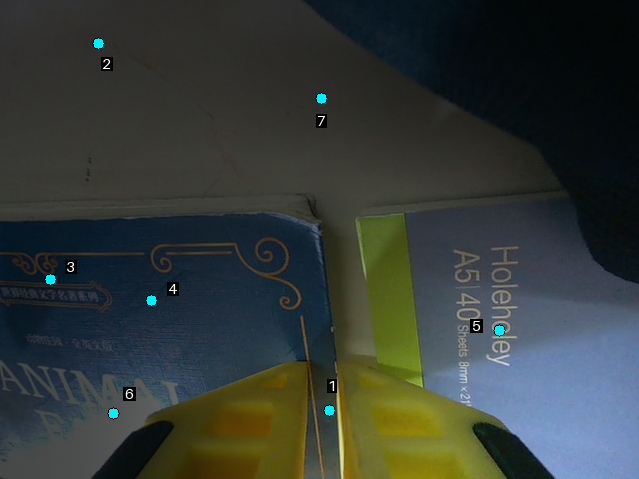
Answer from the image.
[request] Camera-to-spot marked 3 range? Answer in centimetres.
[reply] Roughly 9.6 cm.
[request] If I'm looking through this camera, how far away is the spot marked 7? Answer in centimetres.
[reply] Maybe 7.4 cm.
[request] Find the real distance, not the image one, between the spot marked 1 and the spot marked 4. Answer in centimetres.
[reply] Looks like 5.0 cm.
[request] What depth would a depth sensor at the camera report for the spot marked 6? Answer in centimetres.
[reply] About 11.2 cm.
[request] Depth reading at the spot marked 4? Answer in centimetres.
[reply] I'd say 9.2 cm.
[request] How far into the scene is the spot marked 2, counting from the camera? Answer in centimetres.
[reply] Around 8.2 cm.
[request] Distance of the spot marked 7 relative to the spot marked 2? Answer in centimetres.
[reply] Around 5.0 cm.
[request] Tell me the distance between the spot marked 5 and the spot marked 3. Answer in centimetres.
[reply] Best guess: 10.6 cm.
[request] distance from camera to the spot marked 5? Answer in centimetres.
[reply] It's 8.1 cm away.
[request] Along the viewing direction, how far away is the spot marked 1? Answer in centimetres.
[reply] It's roughly 9.3 cm from the lens.
